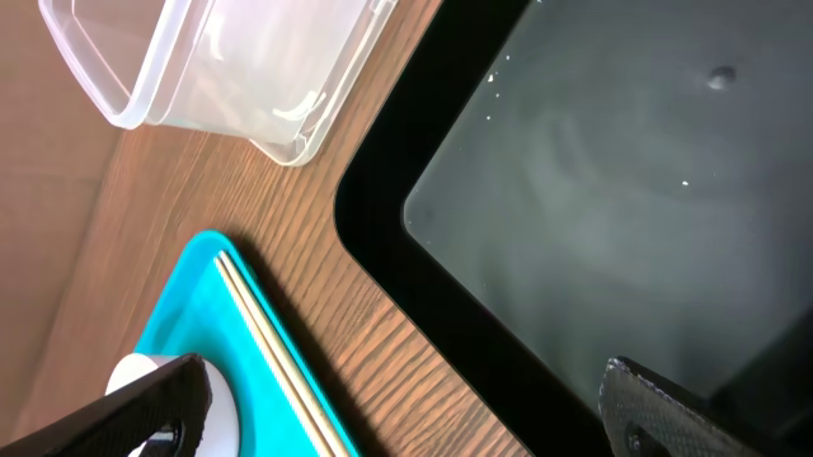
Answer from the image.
Operator: Suppose two copies of the teal tray at (196, 324) slid sideways at the same speed in opposite directions. Which way, right or left, is the one that exits the photo first going?
A) left
B) right
Robot: A
Operator: Of the two sideways gaps around the teal tray at (196, 324), is the gap to the left border the larger one?
A) yes
B) no
Robot: B
Operator: For the wooden chopstick at (286, 385) to stay on its side of the gripper but get farther away, must it move right or left in the camera's view?
A) right
B) left
Robot: B
